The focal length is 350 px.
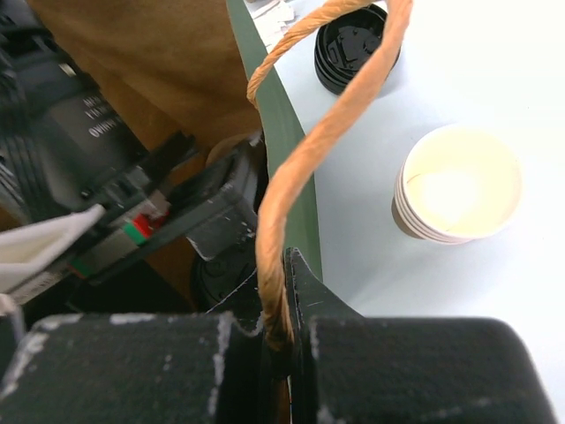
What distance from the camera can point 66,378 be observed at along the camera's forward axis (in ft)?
0.10

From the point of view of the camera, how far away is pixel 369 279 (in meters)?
0.37

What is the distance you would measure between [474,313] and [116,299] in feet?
1.11

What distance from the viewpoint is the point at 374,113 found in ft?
1.35

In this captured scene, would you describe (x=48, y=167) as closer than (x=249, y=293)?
No

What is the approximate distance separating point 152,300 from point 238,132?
20.4 cm

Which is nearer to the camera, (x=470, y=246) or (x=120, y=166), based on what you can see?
(x=120, y=166)

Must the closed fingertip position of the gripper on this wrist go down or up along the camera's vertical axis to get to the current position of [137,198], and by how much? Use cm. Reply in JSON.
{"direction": "up", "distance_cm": 2.0}

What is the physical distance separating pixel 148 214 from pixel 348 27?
356 mm

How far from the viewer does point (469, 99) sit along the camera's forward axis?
0.40 m

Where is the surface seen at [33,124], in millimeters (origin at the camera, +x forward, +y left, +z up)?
(119, 88, 29)

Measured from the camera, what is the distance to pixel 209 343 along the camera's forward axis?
0.105 feet

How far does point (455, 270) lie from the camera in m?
0.36

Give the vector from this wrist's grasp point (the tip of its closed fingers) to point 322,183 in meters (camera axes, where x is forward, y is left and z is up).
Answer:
(0.254, -0.046, 0.046)

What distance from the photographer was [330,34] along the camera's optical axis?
383mm

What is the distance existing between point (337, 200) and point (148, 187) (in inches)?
11.57

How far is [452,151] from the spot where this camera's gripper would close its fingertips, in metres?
0.21

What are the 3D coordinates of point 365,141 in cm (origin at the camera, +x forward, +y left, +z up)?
(40.6, -9.7, 7.9)

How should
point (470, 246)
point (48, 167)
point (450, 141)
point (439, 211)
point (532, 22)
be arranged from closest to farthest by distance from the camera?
1. point (48, 167)
2. point (450, 141)
3. point (439, 211)
4. point (470, 246)
5. point (532, 22)

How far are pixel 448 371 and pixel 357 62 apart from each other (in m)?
0.41

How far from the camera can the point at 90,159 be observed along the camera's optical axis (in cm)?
12.7

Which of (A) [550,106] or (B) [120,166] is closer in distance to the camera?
(B) [120,166]

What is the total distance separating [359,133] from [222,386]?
402mm

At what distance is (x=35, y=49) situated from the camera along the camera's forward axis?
126mm

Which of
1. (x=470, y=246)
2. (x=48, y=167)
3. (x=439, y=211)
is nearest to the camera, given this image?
(x=48, y=167)

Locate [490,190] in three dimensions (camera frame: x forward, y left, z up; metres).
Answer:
(0.284, -0.174, 0.015)

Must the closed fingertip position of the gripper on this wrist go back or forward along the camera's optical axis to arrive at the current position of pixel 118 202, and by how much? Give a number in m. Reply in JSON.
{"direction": "back", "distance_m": 0.030}
